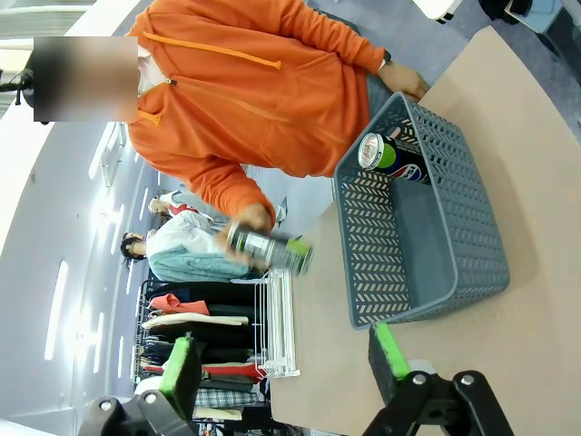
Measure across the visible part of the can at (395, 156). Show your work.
Actual size ≈ 5.6 cm
Endpoints: (390, 176), (399, 143)
Apparent size = √((399 - 390)² + (176 - 143)²) = 34 px
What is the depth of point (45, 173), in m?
2.62
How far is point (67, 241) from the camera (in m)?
3.10
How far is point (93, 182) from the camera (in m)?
3.65
